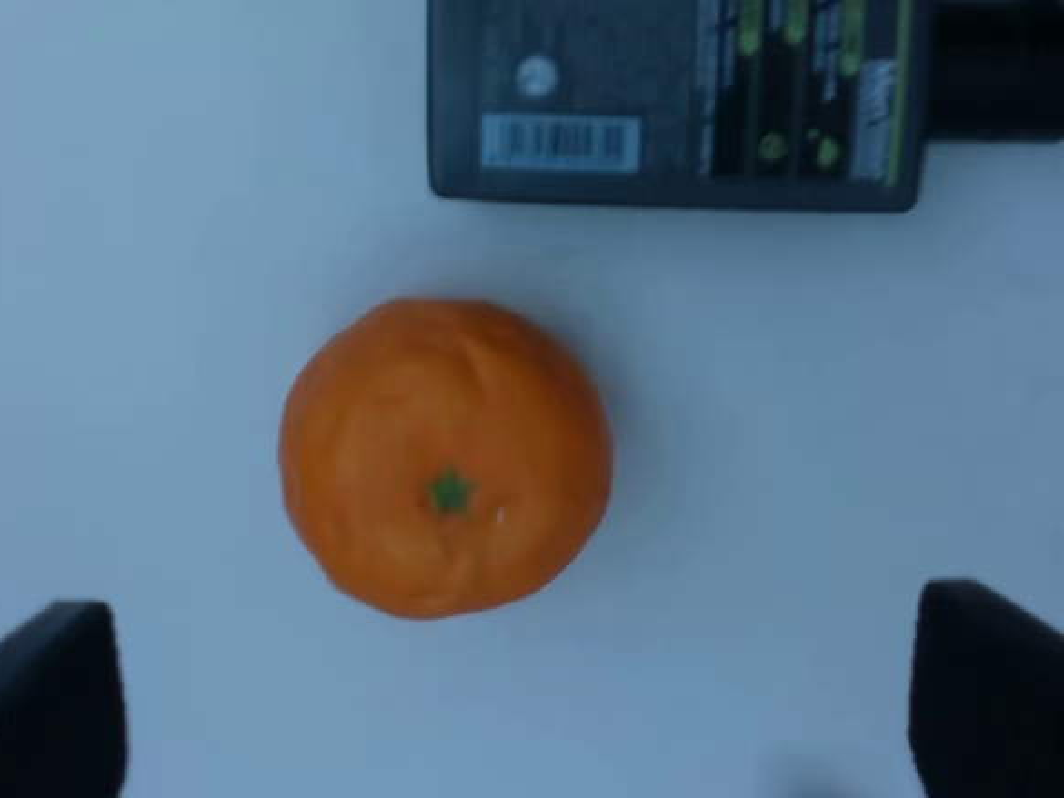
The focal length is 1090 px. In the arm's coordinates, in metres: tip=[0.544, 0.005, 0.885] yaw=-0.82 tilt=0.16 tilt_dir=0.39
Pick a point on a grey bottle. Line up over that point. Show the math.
Grey bottle: pixel (673, 62)
Going straight down, the gripper lands at: (471, 386)
Error right in the picture ≈ 0.044 m
Error up in the picture ≈ 0.065 m
Picture right, in the arm's axes = (cos(yaw), sin(yaw)) = (cos(-0.82), sin(-0.82)) = (0.682, -0.731)
Picture up, in the arm's axes = (-sin(yaw), cos(yaw)) = (0.731, 0.682)
Move = error right × picture right + error up × picture up = 0.044 × (0.682, -0.731) + 0.065 × (0.731, 0.682) = (0.078, 0.012) m
Target = tip + move = (0.544, 0.005) + (0.078, 0.012) = (0.622, 0.017) m
Distance to move = √(0.078² + 0.012²) = 0.079 m
Lined up already (within 0.02 m)? 0.079 ≥ 0.02, so no
